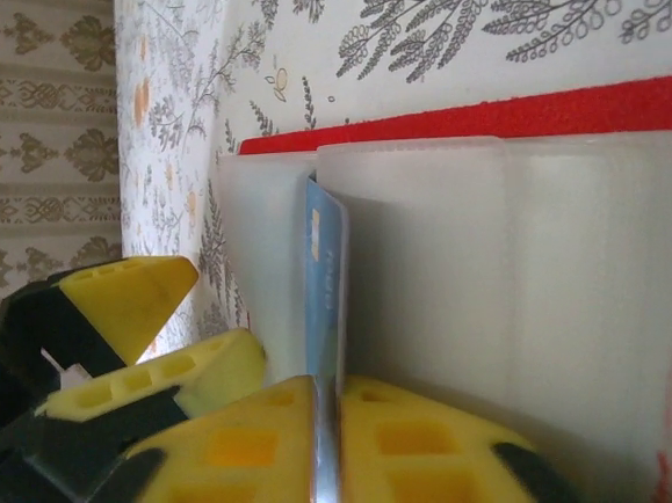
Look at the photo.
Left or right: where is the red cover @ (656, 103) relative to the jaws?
right
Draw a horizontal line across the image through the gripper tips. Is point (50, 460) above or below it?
below
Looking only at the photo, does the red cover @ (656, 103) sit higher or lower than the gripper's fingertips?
higher
